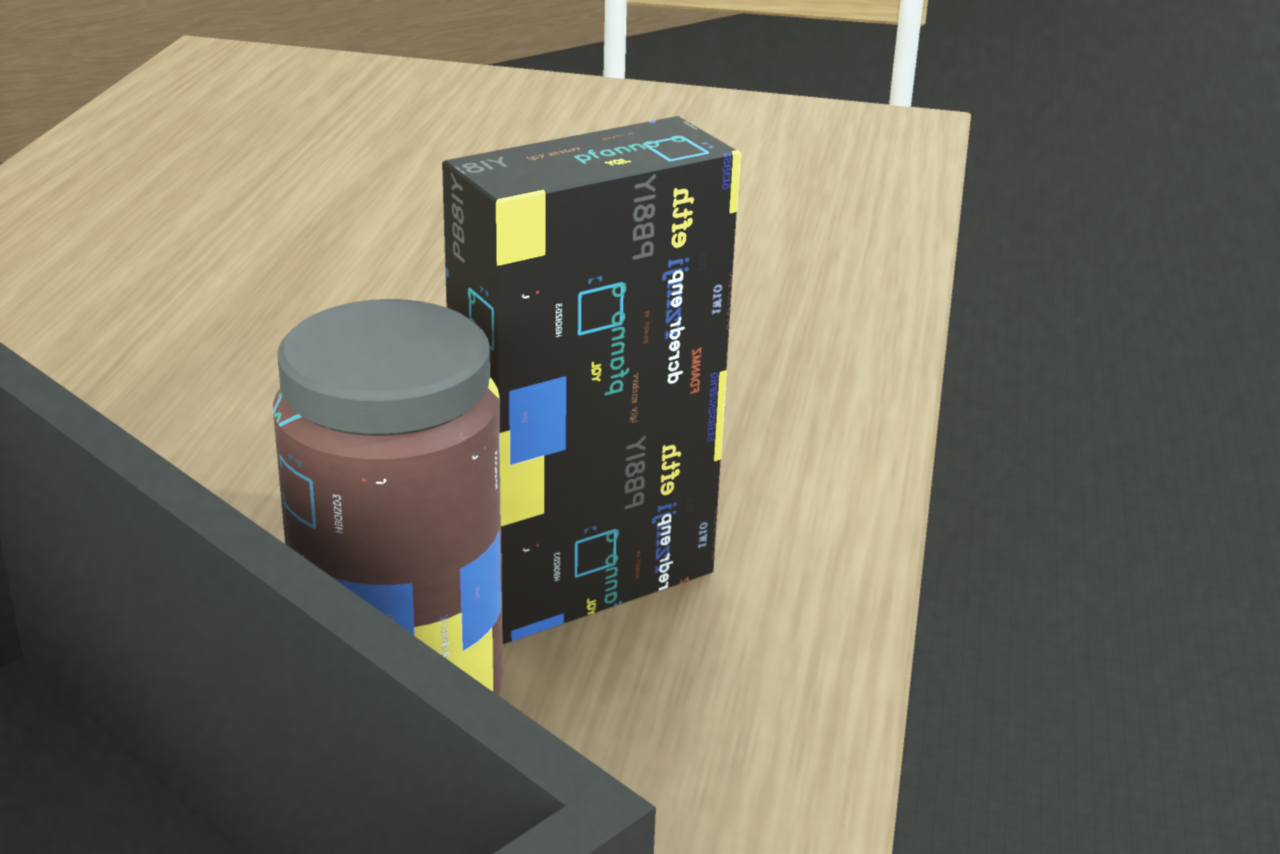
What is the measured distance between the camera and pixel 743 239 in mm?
918

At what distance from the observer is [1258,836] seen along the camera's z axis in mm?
1842

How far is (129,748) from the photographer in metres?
0.548

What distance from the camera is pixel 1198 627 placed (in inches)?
85.07

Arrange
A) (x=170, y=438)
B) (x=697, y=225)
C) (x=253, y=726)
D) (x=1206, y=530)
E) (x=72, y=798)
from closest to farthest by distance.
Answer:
(x=253, y=726), (x=72, y=798), (x=697, y=225), (x=170, y=438), (x=1206, y=530)

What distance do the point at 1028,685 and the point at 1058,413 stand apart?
2.235 feet

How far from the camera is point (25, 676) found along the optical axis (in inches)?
22.93

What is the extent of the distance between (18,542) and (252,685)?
13.6 centimetres

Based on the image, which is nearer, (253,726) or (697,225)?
(253,726)

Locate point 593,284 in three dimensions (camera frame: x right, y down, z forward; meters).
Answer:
(-0.015, -0.047, 0.557)

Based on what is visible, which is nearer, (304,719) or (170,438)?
(304,719)

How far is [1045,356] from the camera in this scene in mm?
2779

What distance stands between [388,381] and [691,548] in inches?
7.07

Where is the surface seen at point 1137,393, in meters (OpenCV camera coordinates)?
(0.782, -0.053, 2.682)

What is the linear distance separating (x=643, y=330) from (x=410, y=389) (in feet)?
0.361

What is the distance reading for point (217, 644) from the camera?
18.54 inches

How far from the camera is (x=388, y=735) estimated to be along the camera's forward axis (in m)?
0.417

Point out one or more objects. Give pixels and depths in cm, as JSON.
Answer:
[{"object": "box", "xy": [600, 355], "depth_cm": 57.2}]
